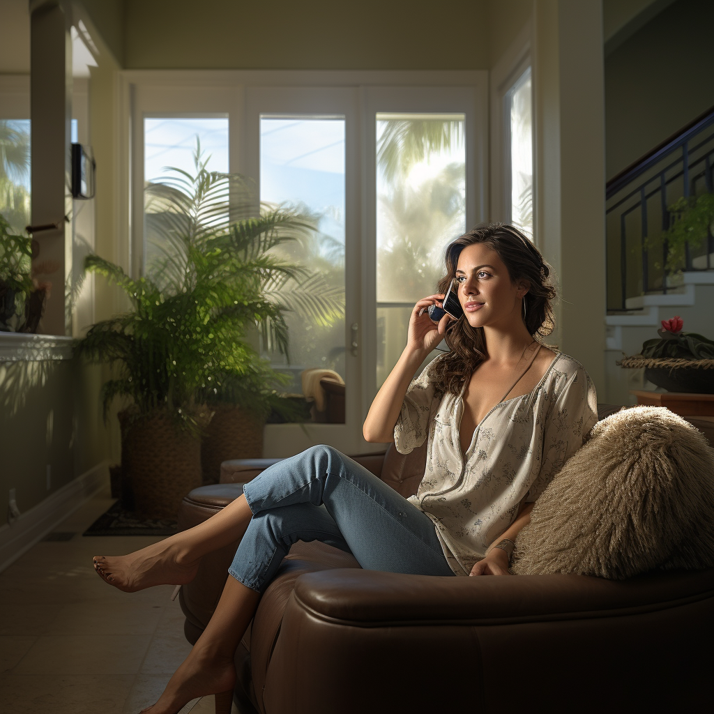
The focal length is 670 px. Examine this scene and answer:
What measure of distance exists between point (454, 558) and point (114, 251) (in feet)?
11.4

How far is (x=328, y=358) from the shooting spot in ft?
14.1

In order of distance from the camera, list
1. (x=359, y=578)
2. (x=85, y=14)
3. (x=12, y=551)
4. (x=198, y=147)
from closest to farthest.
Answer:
(x=359, y=578)
(x=12, y=551)
(x=85, y=14)
(x=198, y=147)

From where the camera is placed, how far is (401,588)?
97 centimetres

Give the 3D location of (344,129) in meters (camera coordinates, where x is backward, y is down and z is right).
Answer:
(-4.30, -1.46, -0.08)

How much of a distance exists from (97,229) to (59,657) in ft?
9.63

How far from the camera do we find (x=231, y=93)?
4.22m

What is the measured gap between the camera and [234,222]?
4059mm

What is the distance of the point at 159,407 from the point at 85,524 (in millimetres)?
655

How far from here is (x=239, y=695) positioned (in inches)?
57.7

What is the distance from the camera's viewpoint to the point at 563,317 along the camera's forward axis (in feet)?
9.73

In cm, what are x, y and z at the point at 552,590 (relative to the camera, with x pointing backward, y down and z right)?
(-99, 34, 29)

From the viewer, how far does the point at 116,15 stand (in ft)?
13.3

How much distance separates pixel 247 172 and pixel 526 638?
3.76m

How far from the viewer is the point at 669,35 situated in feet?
18.4

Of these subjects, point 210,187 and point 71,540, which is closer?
point 71,540

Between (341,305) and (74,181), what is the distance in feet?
5.52

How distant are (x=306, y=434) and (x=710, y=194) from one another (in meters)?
2.88

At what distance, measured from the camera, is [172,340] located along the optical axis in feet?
10.7

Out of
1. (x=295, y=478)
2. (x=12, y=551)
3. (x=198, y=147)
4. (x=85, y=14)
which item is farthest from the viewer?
(x=198, y=147)

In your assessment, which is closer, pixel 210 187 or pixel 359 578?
pixel 359 578

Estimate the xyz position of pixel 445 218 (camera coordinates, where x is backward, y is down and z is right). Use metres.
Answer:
(-4.29, -0.88, 0.56)

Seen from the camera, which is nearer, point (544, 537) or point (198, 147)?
point (544, 537)
